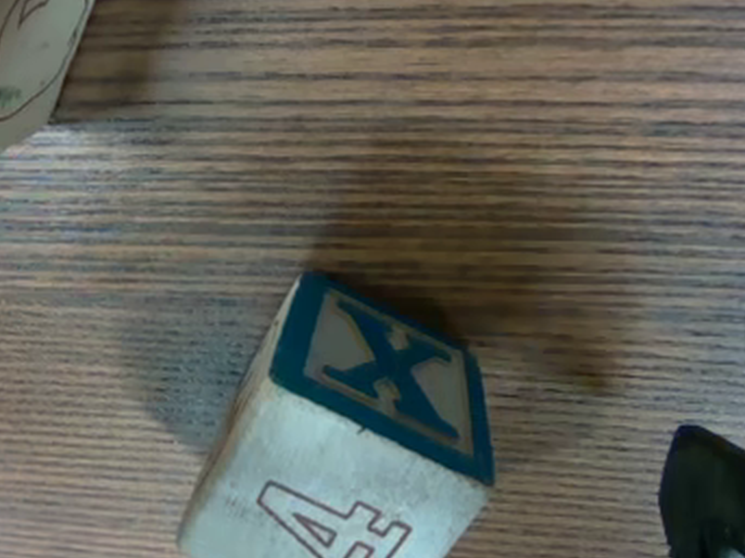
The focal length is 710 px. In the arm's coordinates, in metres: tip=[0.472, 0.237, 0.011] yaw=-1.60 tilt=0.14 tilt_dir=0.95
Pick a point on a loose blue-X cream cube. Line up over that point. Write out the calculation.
Loose blue-X cream cube: at (352, 444)
Going straight down, the gripper lands at: (322, 458)
Error right in the image ~ 0.006 m
Error up in the image ~ 0.012 m
Image right, in the arm's axes = (cos(yaw), sin(yaw)) = (cos(-1.60), sin(-1.60)) = (-0.029, -1.000)
Image up, in the arm's axes = (-sin(yaw), cos(yaw)) = (1.000, -0.029)
Move = error right * image right + error up * image up = 0.006 * (-0.029, -1.000) + 0.012 * (1.000, -0.029) = (0.012, -0.006) m
New position = tip + move = (0.472, 0.237) + (0.012, -0.006) = (0.484, 0.231) m
Length of the move = sqrt(0.012**2 + (-0.006)**2) = 0.013 m
Lined up before the move (within 0.02 m)? 0.013 < 0.02, so yes
